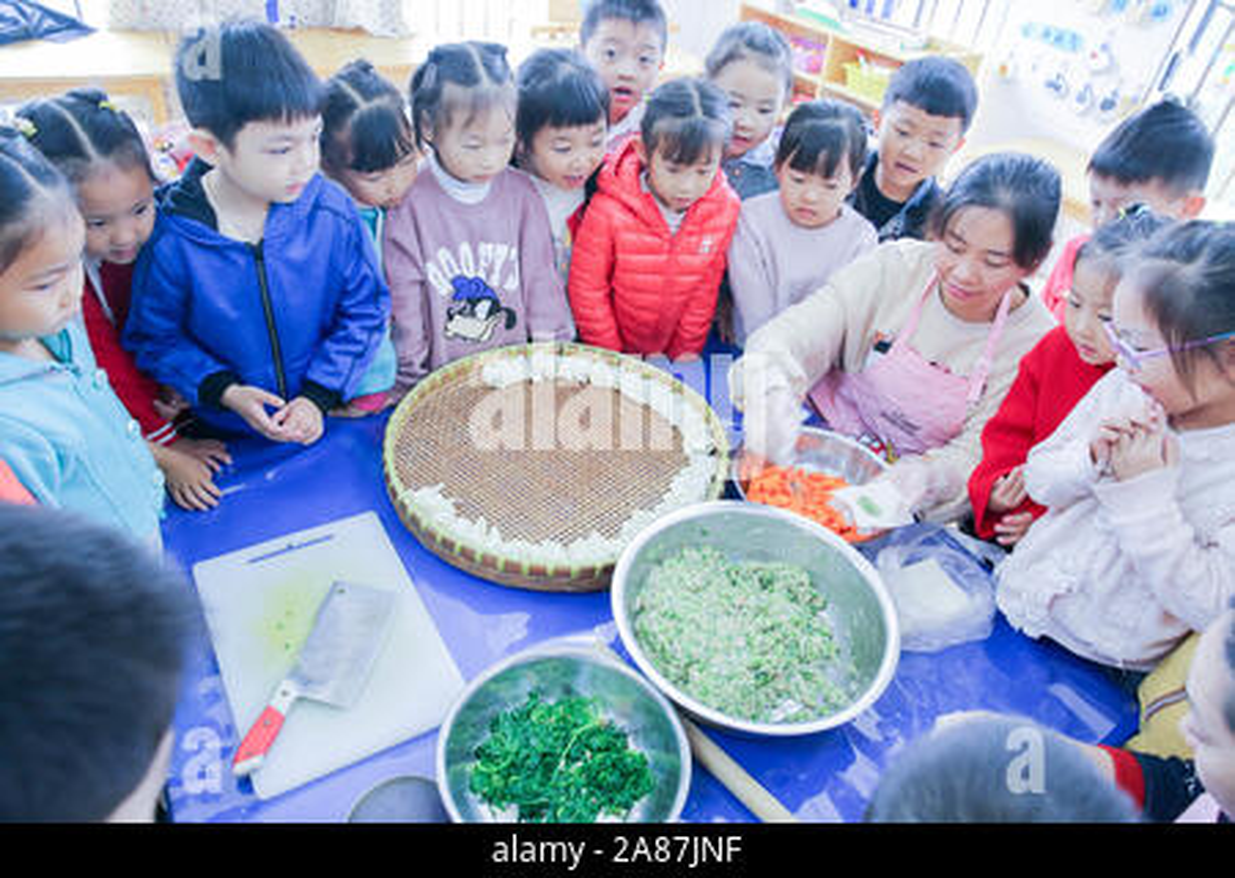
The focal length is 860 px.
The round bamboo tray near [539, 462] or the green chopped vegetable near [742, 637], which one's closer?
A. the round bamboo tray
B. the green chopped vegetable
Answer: B
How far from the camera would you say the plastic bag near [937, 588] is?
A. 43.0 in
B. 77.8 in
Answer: A
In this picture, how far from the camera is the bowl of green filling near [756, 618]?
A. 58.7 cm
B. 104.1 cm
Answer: B
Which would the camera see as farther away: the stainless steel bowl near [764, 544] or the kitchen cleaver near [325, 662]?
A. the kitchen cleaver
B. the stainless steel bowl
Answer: B
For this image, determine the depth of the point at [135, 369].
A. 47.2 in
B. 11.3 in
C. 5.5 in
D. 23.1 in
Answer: A
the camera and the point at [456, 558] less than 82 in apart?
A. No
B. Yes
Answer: B
